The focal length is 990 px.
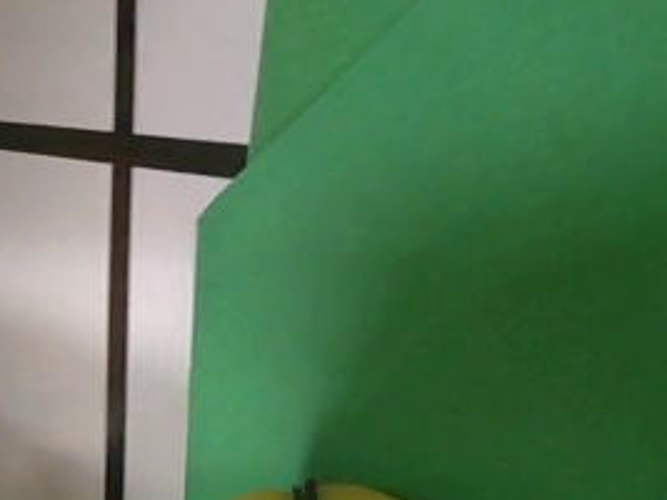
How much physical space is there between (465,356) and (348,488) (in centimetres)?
1.8

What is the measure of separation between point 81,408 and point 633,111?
8.6cm

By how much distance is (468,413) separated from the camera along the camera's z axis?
83mm

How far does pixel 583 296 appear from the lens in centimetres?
7.6

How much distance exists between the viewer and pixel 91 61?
0.122 metres

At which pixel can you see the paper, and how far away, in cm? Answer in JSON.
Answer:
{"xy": [613, 148], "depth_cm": 7.3}

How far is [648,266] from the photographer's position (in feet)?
0.241

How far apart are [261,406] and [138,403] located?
3.1cm

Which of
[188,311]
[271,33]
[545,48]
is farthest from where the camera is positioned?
[188,311]

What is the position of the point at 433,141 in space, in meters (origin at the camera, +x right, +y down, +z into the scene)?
(0.008, -0.009, 0.082)

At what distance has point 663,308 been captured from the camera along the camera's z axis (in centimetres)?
7.4

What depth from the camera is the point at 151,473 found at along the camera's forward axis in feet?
0.402

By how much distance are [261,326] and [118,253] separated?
0.034 meters

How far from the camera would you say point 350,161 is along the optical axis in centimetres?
8.7

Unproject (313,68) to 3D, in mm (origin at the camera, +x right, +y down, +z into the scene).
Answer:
(-2, -17, 92)

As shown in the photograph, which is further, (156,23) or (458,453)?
(156,23)

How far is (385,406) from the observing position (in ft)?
0.289
